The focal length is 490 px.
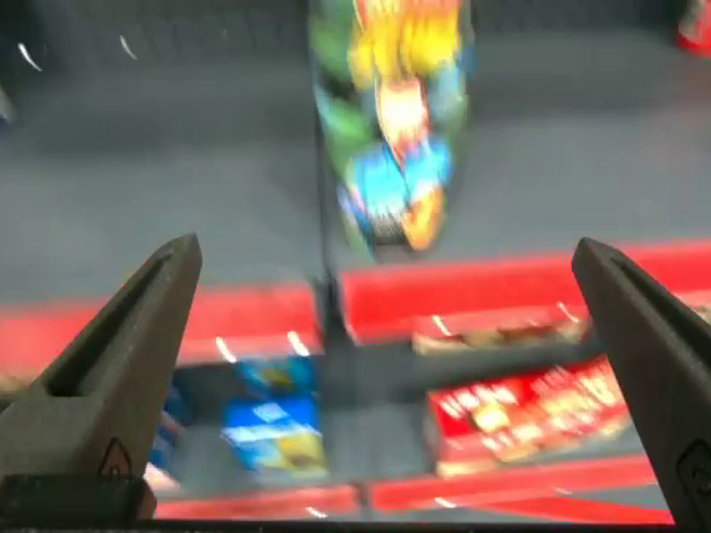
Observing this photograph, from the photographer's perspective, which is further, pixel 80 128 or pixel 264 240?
pixel 80 128

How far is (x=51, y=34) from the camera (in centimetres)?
46.0

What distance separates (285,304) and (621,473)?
0.57 metres

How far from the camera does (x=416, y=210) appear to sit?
0.980 feet

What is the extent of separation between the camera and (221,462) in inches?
25.56

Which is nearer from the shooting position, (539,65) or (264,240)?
(264,240)

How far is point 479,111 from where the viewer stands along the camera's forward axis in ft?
1.37

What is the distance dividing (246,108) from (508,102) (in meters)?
0.23

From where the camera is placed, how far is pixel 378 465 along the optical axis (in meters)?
0.65

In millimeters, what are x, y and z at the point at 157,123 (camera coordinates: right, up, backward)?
(-170, 123, -414)

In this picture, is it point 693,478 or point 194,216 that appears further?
point 194,216

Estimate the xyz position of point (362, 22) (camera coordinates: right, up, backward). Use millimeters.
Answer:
(3, 114, -224)

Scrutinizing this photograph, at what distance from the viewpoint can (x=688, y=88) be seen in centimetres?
42.4

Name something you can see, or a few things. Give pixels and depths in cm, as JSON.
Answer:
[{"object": "multicoloured can", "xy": [396, 120], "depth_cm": 26.0}]

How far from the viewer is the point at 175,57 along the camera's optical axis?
486mm

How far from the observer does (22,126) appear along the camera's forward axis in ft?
1.40

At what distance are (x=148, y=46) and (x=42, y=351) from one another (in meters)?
0.32

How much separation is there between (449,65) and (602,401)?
0.49 meters
